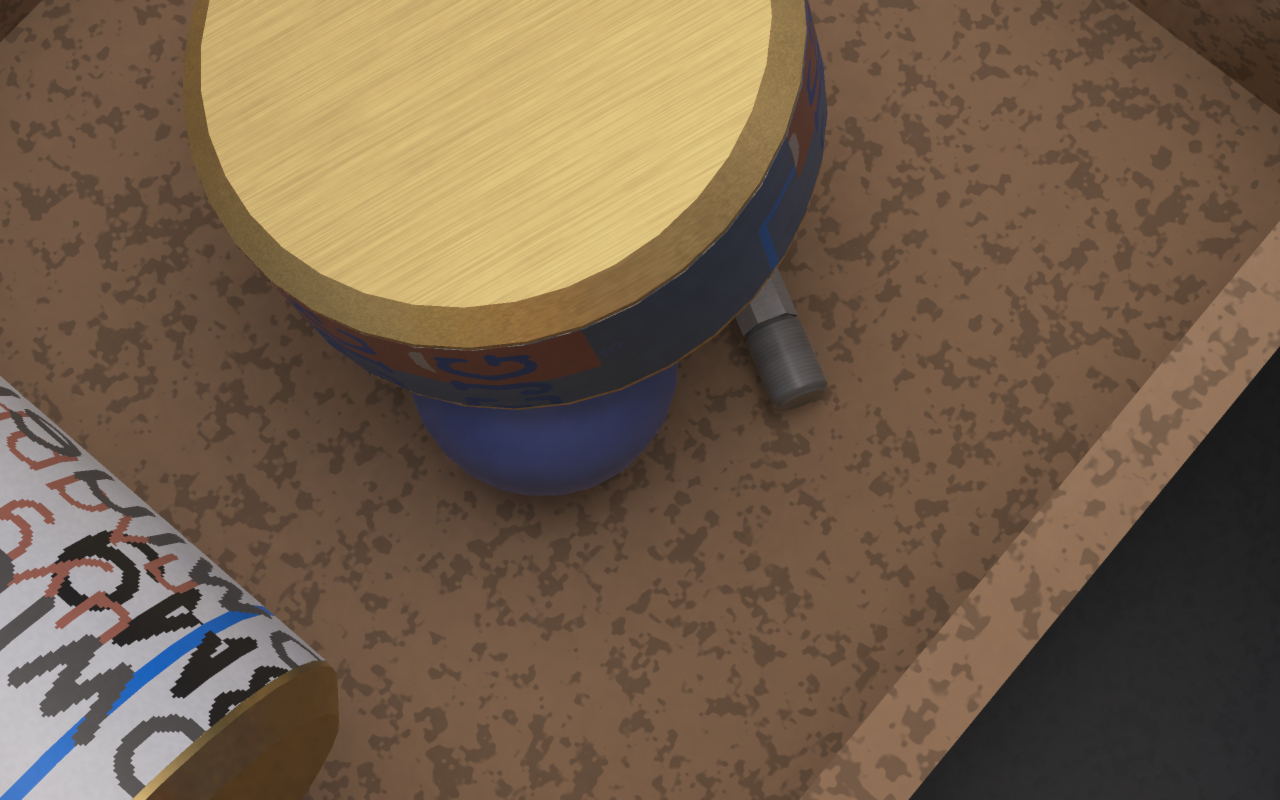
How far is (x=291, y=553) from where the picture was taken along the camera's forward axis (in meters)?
0.366

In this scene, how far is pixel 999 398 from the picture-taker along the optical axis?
37.2cm

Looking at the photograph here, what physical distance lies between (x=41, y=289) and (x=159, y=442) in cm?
3.2

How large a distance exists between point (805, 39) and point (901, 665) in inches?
4.15

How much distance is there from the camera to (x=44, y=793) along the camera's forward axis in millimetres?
246

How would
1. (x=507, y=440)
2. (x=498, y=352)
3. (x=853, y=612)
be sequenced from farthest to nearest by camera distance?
1. (x=853, y=612)
2. (x=507, y=440)
3. (x=498, y=352)

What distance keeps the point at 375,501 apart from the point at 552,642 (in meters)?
0.036

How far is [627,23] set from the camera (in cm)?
30.5

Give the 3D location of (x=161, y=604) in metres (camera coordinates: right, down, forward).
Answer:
(-0.054, 0.023, 0.264)

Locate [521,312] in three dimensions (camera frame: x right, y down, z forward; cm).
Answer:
(-1.5, -1.1, 29.7)

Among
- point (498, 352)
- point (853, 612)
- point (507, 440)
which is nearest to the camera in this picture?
point (498, 352)

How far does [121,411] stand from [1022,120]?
15.2cm

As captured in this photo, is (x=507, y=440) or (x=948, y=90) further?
(x=948, y=90)

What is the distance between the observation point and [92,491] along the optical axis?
0.275 meters

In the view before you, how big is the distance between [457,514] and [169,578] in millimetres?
102

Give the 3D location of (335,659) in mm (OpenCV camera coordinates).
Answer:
(-47, 40, 362)

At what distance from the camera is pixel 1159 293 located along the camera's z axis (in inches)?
14.82

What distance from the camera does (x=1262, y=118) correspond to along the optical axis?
0.384 metres

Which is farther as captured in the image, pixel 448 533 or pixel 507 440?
pixel 448 533

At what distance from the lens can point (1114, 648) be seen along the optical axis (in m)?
0.367

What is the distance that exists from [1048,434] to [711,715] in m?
0.069

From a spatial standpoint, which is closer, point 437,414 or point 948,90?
point 437,414

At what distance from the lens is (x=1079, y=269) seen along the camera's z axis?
37.7 cm
